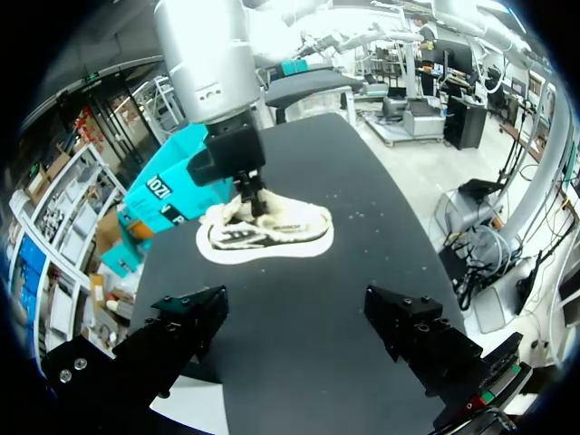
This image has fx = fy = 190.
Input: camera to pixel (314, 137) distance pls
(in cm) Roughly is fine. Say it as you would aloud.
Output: fifty-seven centimetres
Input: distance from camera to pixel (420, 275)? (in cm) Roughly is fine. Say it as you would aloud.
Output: twenty-four centimetres
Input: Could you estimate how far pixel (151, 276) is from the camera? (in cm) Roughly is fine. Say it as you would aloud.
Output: thirty-eight centimetres
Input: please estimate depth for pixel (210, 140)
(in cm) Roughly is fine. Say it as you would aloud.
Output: twenty centimetres
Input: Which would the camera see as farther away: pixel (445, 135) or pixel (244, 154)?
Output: pixel (445, 135)
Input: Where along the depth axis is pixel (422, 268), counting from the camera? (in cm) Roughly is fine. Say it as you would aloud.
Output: twenty-four centimetres
